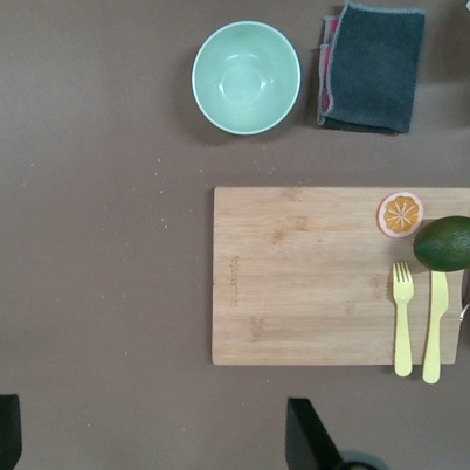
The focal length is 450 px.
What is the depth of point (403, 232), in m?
0.565
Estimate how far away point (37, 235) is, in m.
0.589
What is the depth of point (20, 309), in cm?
61.0
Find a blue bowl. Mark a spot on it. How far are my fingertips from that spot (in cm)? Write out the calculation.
Where the fingertips would meet: at (157, 408), depth: about 16.4 cm
Blue bowl: at (246, 69), depth: about 52.9 cm
Forward = object depth - fingertip depth = 52.9 - 16.4 = 36.5 cm
Right of the fingertips: about 7.9 cm
Down from the fingertips: about -26.4 cm
Distance = sqrt(forward^2 + right^2 + down^2) = sqrt(36.5^2 + 7.9^2 + (-26.4)^2) = 45.7 cm
